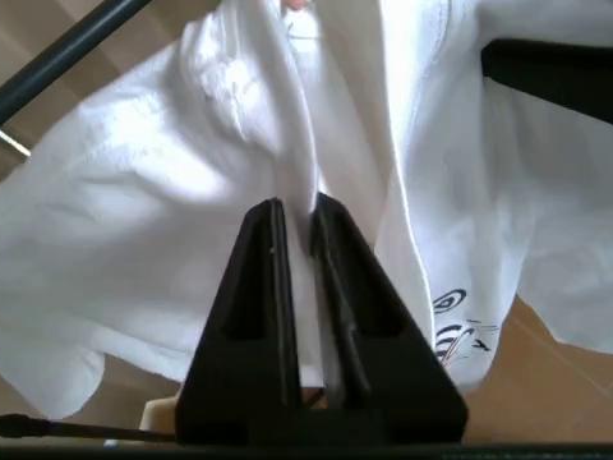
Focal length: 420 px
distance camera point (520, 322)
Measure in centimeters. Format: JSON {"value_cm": 125}
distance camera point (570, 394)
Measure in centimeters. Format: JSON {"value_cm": 114}
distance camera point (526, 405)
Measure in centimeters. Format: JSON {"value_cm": 116}
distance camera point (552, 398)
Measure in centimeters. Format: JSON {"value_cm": 115}
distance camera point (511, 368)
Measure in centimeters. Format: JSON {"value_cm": 120}
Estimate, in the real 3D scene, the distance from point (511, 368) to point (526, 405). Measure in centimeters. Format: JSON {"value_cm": 10}
